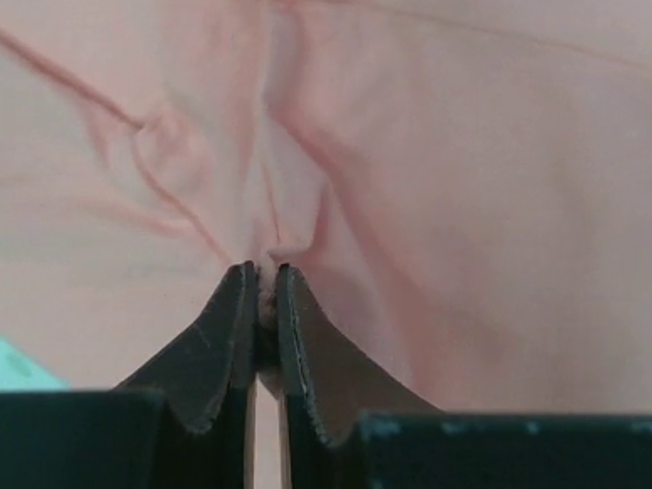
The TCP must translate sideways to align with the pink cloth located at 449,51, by 4 centimetres right.
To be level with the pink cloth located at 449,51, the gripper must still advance 5 centimetres.
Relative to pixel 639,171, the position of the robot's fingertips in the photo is lower.
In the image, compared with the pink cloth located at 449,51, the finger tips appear lower.
